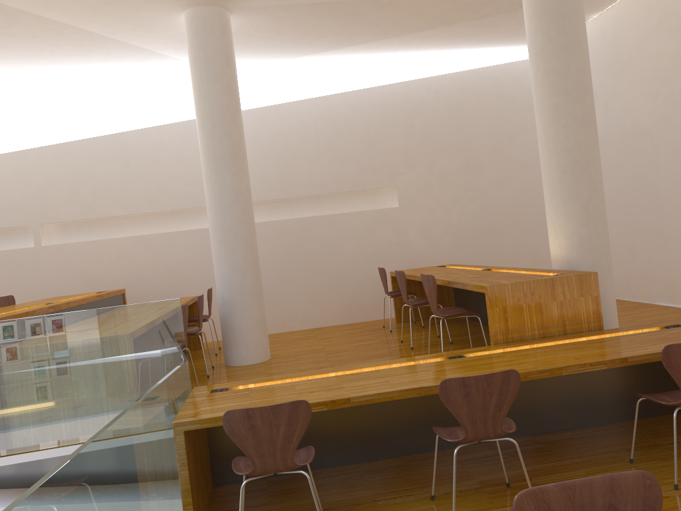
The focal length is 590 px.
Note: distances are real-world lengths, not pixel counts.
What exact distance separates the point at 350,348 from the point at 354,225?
220cm

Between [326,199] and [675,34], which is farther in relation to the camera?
[326,199]

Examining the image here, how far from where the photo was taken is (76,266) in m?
7.00

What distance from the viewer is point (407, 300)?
17.4 ft

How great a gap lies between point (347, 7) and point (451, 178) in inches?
106

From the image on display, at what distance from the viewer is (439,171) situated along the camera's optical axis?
24.6ft

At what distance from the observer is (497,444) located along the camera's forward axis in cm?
303

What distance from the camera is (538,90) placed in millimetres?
4449

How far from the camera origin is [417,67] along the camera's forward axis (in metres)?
7.59

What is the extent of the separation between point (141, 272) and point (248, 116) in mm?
2285

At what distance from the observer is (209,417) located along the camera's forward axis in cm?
283

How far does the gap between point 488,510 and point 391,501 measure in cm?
50

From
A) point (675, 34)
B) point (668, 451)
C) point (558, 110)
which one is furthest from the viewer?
point (675, 34)

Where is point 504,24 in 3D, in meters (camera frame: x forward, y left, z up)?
(6.54, -1.82, 2.55)

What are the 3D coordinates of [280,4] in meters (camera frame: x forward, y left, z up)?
(5.45, 0.55, 2.31)

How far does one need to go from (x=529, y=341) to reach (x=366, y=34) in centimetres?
404

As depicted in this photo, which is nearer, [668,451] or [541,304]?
[668,451]

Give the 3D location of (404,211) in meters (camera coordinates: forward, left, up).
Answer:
(7.45, -0.80, 0.56)

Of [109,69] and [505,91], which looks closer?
[109,69]

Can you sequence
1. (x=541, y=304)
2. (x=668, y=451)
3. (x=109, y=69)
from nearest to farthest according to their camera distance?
(x=668, y=451)
(x=541, y=304)
(x=109, y=69)

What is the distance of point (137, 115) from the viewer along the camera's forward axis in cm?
719

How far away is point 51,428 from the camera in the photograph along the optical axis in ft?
11.2

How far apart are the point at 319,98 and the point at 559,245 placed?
3944 millimetres
